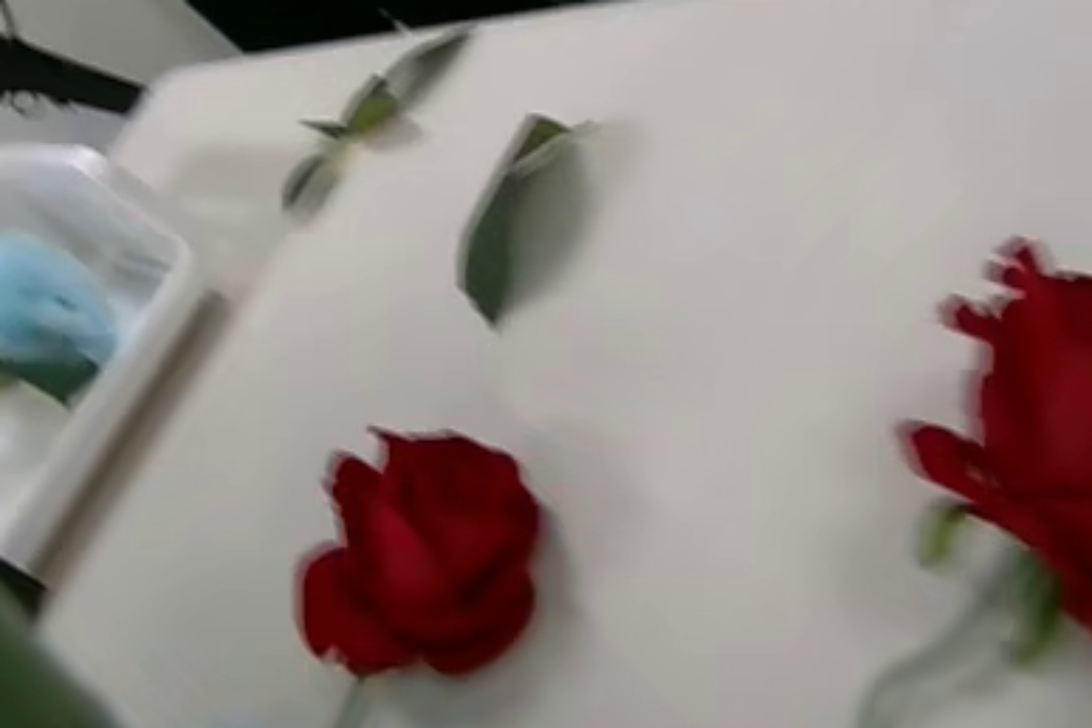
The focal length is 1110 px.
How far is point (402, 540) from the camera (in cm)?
36.7
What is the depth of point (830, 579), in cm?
32.5
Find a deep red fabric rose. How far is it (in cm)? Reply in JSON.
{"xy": [438, 551], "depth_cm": 36.6}
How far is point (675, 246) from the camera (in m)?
0.454
